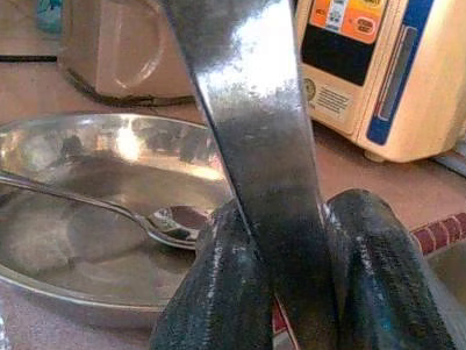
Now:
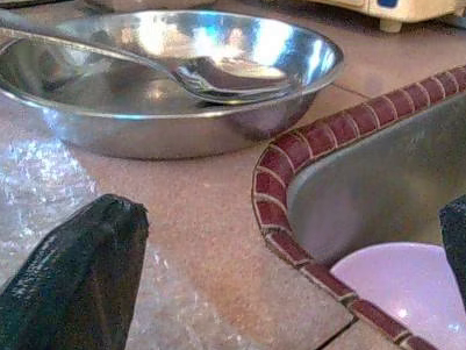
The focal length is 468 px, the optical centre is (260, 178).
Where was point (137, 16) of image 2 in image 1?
[117, 120]
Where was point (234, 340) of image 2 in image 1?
out of view
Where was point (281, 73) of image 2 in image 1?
hidden
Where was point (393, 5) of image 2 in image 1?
[382, 143]
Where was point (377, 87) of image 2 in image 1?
hidden
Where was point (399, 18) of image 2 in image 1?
[385, 156]
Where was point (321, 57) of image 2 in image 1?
hidden
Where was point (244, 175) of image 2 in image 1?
out of view
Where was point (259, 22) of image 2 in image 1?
hidden
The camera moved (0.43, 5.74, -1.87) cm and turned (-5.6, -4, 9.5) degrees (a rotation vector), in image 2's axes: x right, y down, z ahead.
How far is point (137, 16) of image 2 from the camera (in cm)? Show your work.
Same point in image 1: (117, 120)
Lens distortion: small
With the camera's turn undone = (117, 120) rotated by (5.6, 4, -9.5) degrees = (139, 96)
Parallax in y = 96 - 16 = 80 px
Pixels from centre = 96 - 178 = -82 px
Depth = (focal length * move down - pixels from centre * move ahead) / parallax = (468 * 5.74 - (-82) * (-1.87)) / 80 = (2686.32 - 153.34) / 80 = 2532.98 / 80 = 31.7 cm
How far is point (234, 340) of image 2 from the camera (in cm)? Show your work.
Same point in image 1: out of view, so can't triangulate
Estimated depth: about 12.6 cm
